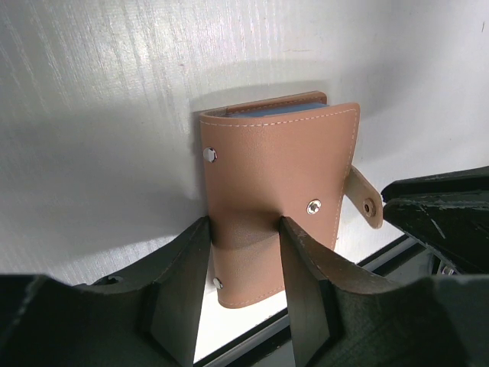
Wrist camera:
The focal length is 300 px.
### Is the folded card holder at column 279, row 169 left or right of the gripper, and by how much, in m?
0.016 meters right.

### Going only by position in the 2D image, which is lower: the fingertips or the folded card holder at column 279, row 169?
The fingertips.

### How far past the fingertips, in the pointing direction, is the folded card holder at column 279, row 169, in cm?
1.1 centimeters.

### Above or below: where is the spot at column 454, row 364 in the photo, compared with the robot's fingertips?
Below.

